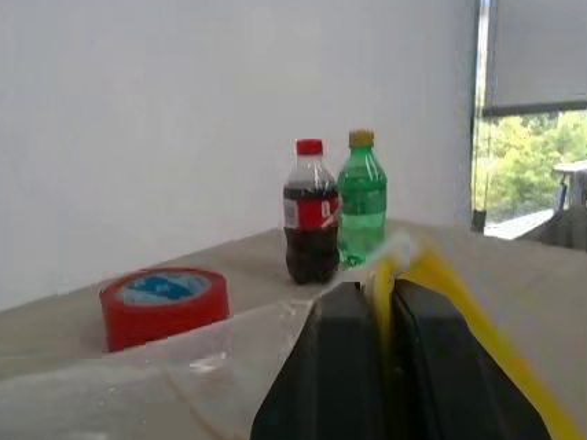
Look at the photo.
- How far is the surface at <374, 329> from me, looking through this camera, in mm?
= 77
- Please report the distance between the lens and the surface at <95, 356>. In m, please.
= 0.462
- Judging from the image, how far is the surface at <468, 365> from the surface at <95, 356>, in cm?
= 45.0
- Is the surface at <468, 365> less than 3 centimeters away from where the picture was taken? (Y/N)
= N.
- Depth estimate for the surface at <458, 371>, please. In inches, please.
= 2.6
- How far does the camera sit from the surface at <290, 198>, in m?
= 0.574
